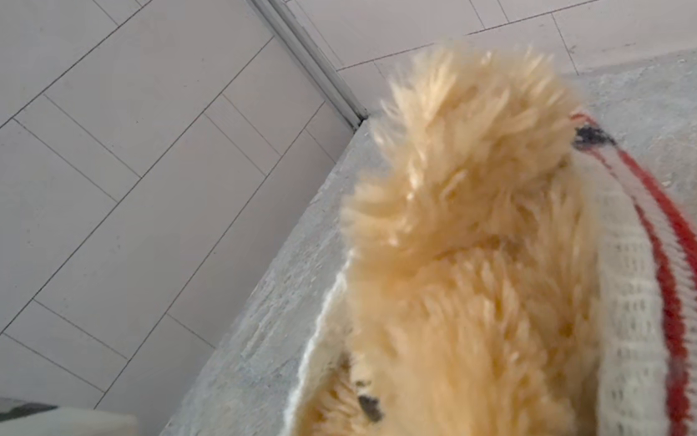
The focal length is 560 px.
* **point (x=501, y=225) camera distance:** 94 mm.
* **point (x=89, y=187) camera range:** 746 mm.
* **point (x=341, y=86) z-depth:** 931 mm.
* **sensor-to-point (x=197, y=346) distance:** 815 mm.
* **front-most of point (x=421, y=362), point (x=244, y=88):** Point (x=421, y=362).
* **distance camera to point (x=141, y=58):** 777 mm.
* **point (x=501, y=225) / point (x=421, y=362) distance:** 24 mm.
